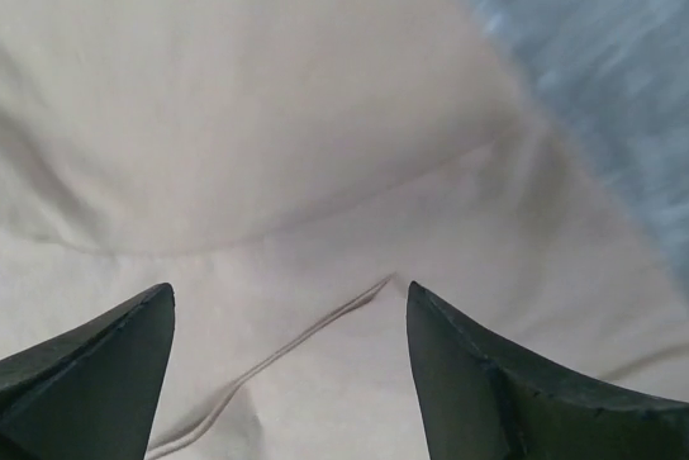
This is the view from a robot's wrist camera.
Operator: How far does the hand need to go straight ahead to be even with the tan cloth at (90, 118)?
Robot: It's 3.1 in.
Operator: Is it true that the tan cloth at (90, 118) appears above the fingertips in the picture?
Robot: Yes.
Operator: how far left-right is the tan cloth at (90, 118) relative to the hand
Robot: Looks like 3.2 in to the left.
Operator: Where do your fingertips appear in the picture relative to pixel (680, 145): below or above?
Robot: The fingertips appear below pixel (680, 145) in the picture.
